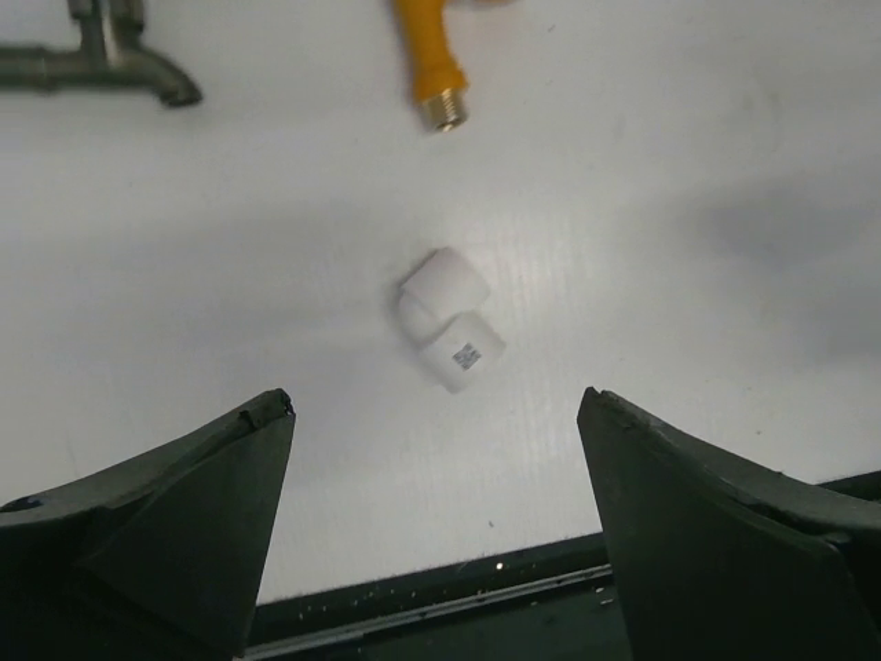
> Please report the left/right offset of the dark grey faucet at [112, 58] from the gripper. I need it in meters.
0.145 meters left
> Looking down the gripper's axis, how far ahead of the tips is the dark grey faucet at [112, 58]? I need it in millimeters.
163 millimeters
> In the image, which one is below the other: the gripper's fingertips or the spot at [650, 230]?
the gripper's fingertips
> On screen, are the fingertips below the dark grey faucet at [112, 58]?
yes
